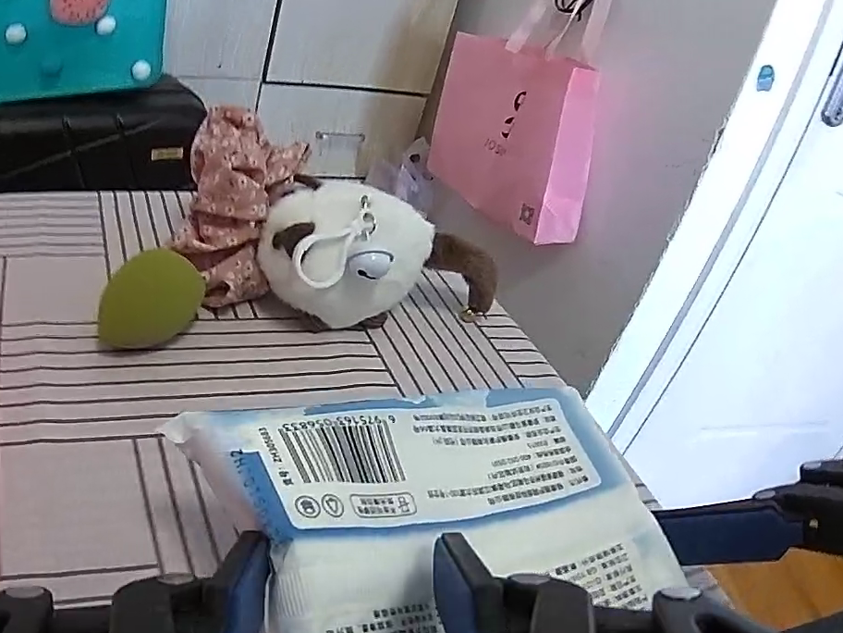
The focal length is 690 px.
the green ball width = 5 cm
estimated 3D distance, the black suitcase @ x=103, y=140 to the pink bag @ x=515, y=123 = 58 cm
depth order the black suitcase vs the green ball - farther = the black suitcase
